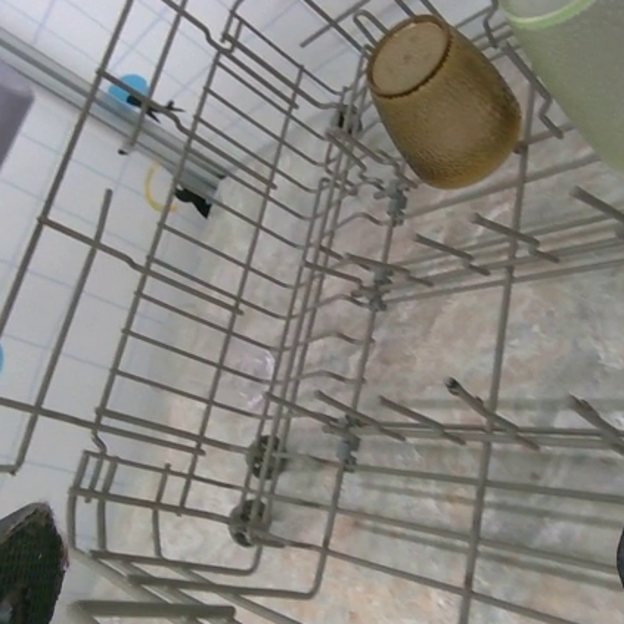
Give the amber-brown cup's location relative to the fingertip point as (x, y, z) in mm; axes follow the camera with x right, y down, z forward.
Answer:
(61, -148, 207)
